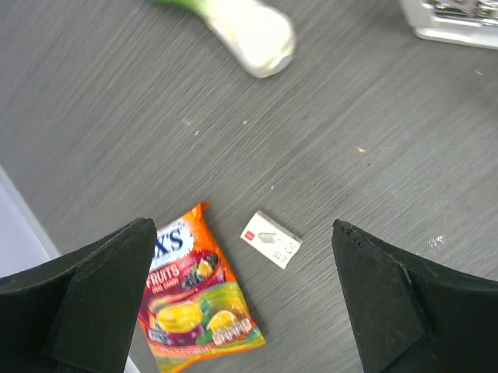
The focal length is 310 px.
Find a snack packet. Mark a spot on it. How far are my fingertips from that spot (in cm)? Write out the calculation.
Where the fingertips would meet: at (242, 225), depth ≈ 14.9 cm
Snack packet: at (194, 318), depth ≈ 30.9 cm
Forward = object depth − fingertip depth = 30.9 − 14.9 = 16.0 cm
Right of the fingertips ≈ -5.2 cm
Down from the fingertips ≈ 11.4 cm
Distance = √(forward² + right² + down²) = √(16.0² + (-5.2)² + 11.4²) = 20.3 cm
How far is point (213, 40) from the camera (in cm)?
32.2
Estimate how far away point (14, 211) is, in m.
0.41
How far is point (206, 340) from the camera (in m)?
0.31
